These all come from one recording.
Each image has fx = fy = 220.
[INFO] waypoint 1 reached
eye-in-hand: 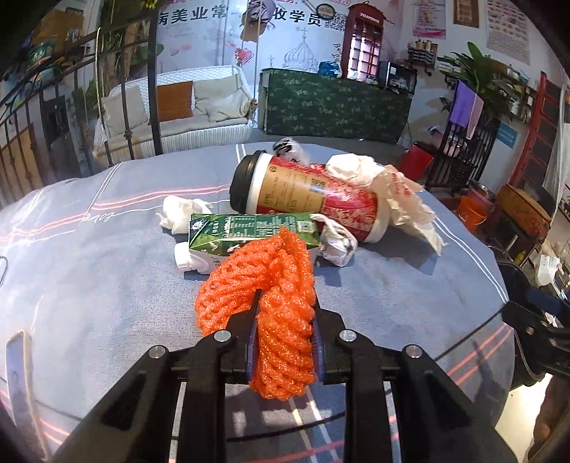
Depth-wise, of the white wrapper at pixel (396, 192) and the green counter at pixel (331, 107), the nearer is the white wrapper.
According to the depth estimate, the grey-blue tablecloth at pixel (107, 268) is 189 mm from the camera.
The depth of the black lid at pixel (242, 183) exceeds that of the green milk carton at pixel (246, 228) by 37 mm.
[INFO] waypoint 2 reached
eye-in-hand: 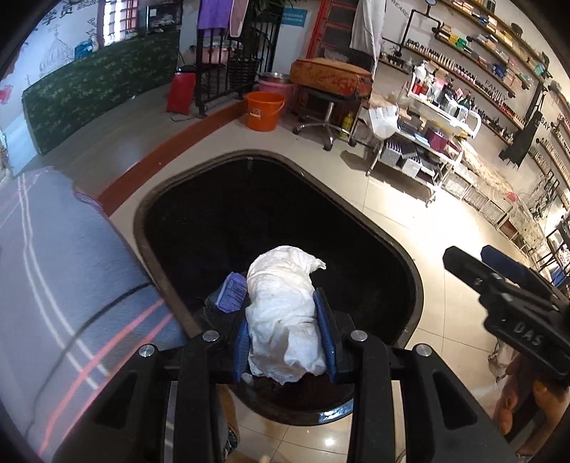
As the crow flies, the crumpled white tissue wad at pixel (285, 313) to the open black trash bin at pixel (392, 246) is 163 mm.
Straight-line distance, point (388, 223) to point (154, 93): 2458 mm.
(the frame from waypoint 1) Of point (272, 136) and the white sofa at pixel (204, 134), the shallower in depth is the white sofa at pixel (204, 134).
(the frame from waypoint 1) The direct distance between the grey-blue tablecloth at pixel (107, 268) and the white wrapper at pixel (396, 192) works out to 334 mm.
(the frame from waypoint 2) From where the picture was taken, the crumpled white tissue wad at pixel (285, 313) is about 94 mm away.
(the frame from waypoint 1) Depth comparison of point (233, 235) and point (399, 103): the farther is point (399, 103).
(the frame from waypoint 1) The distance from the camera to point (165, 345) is 144 mm.
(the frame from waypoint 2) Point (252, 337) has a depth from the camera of 90 mm.
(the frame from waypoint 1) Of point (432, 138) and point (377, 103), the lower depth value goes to point (432, 138).
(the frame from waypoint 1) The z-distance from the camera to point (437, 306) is 181 mm.
